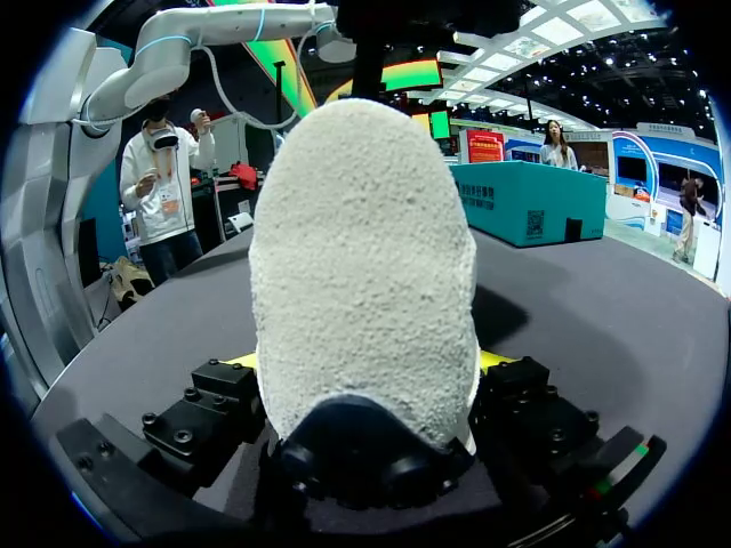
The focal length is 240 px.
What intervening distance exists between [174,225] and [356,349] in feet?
4.300

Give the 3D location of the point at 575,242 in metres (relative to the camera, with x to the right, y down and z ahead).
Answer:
(0.400, -0.039, 0.347)

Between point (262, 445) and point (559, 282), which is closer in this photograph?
point (262, 445)

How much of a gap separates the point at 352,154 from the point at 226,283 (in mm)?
313

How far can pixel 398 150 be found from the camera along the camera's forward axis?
0.062 m

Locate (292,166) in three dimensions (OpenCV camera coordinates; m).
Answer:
(-0.022, -0.027, 0.063)

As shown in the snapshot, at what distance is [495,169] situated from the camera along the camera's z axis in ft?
1.215

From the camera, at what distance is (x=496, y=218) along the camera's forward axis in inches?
15.53

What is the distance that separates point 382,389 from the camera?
53mm

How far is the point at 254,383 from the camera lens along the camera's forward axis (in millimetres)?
76

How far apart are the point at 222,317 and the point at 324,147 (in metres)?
0.220

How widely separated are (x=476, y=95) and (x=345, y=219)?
27.708 feet

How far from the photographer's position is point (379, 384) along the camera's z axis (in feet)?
0.174

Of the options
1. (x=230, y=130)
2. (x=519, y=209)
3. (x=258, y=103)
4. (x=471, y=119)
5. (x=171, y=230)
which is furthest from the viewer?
(x=471, y=119)

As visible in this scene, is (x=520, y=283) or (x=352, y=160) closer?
(x=352, y=160)

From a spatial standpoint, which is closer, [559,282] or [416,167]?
[416,167]

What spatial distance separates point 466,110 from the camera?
5978mm

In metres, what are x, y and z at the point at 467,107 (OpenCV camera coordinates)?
(3.019, -4.813, 5.986)

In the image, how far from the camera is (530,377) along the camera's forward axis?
60 mm

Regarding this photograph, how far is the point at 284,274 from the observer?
0.062 meters

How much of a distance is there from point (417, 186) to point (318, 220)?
0.028m

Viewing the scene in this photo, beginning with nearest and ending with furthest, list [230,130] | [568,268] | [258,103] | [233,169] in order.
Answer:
[568,268] → [233,169] → [230,130] → [258,103]

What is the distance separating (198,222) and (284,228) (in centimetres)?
232.3
